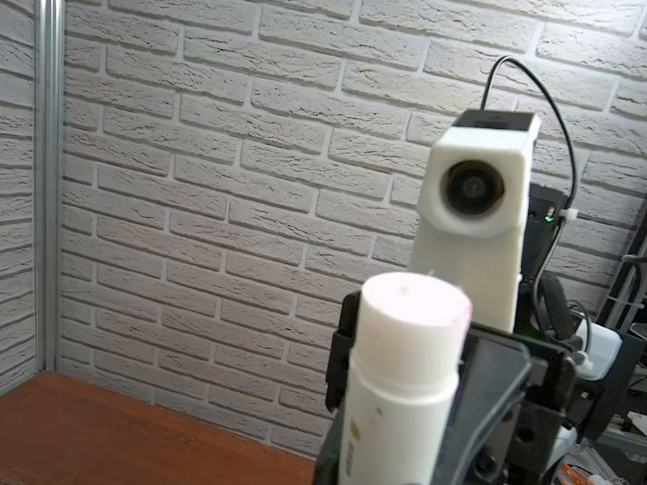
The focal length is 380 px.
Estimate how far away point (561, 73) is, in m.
0.530
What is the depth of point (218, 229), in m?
0.681
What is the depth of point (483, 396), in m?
0.136
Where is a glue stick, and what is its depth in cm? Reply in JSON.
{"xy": [413, 323], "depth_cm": 7.4}
